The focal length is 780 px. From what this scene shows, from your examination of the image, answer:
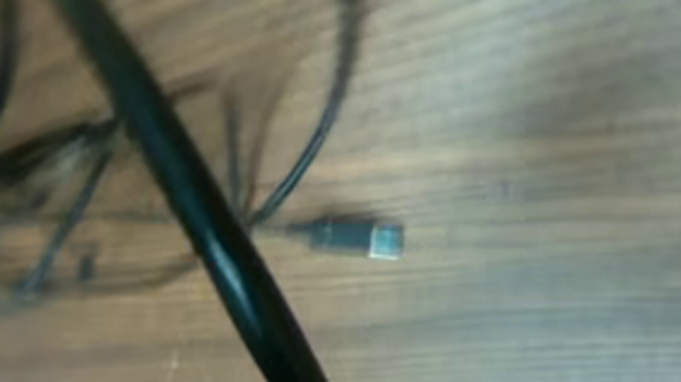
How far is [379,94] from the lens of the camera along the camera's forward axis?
332 millimetres

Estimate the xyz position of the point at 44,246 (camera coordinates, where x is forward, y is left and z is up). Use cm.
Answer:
(39.7, 14.8, -2.7)

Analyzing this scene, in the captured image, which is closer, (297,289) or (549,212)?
(549,212)

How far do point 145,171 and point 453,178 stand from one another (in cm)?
14.6

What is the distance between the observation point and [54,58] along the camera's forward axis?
377 millimetres

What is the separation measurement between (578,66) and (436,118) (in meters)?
0.061

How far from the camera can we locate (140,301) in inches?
15.20

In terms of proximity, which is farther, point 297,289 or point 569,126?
point 297,289

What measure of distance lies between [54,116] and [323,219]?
14.4cm

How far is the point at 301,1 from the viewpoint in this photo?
1.097 feet

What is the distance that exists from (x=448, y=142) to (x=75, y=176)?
0.184m

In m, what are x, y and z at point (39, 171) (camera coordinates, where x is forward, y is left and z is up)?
(0.391, 0.149, 0.010)

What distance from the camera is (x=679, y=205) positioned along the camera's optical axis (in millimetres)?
303

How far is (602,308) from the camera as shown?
0.320 metres

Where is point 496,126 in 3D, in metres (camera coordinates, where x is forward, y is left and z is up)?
(0.319, -0.065, 0.027)

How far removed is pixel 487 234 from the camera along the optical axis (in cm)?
32.9

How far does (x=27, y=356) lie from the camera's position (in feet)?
1.355

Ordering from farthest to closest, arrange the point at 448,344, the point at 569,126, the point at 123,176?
the point at 123,176 > the point at 448,344 > the point at 569,126

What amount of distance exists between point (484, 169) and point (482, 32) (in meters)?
0.056

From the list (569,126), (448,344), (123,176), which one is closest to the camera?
(569,126)

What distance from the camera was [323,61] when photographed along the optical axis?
1.103ft

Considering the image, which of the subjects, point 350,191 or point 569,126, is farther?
point 350,191

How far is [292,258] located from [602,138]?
0.145 meters
